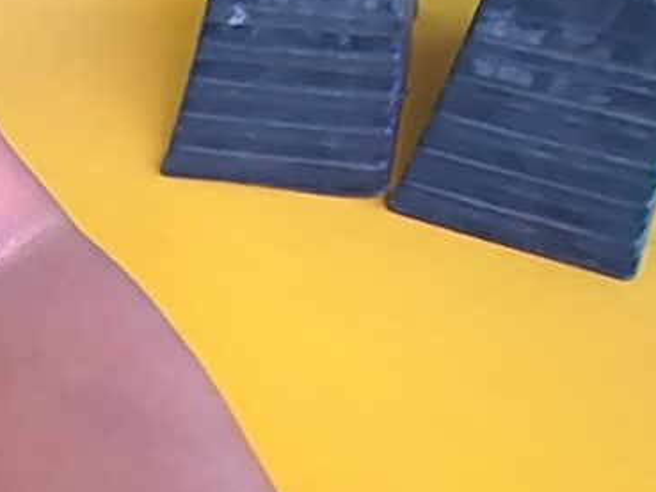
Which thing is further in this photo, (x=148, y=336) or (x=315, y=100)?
(x=315, y=100)

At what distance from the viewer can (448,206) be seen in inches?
16.39

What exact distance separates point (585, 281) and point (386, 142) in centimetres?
10.3

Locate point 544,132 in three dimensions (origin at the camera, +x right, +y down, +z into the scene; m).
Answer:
(0.091, -0.048, 0.427)

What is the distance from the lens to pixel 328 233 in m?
0.412

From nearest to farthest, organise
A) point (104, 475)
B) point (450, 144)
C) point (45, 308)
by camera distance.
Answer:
point (104, 475) < point (45, 308) < point (450, 144)

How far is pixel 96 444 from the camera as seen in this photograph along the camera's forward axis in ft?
0.780

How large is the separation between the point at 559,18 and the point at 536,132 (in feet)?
0.181

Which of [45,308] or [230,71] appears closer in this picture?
[45,308]

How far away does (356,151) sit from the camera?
1.417 feet

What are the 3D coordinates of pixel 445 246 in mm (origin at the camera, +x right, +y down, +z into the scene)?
(46, 0, 402)

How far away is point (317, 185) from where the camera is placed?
1.404 ft

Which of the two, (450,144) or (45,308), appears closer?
(45,308)

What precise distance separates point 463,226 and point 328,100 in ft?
0.278

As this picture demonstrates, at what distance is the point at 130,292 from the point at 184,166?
0.502ft

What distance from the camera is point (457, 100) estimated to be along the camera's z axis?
1.428 ft

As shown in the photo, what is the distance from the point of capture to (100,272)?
0.283 m

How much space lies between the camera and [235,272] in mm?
428

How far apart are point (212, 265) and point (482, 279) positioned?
11.7 cm

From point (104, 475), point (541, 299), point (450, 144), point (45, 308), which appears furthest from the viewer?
point (450, 144)

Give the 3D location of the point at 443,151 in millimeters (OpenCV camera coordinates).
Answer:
(49, -40, 428)

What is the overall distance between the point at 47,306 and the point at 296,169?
18.6 centimetres

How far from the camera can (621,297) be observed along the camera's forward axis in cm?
38.5
